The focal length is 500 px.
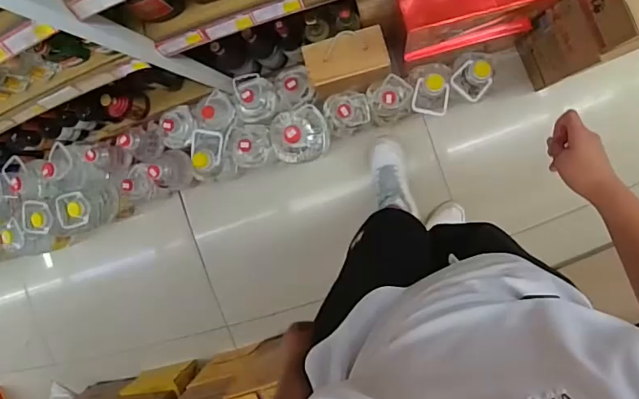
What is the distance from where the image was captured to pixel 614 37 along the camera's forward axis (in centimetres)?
82.9

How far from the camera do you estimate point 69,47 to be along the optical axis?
2.786 ft

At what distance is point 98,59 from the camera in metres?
0.868

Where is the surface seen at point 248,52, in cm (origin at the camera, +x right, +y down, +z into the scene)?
(-18.8, -37.5, 124.1)

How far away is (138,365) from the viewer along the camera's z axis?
1690mm

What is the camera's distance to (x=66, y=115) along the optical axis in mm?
1275

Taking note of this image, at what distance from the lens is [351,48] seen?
1115 mm

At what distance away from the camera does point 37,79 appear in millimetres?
884

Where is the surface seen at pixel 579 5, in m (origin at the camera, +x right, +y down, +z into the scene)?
(0.553, -0.409, 0.905)

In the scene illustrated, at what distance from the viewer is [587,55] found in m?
0.940

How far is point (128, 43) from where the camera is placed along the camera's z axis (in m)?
0.806

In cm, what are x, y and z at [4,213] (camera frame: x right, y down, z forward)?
(-113.2, 7.6, 153.3)
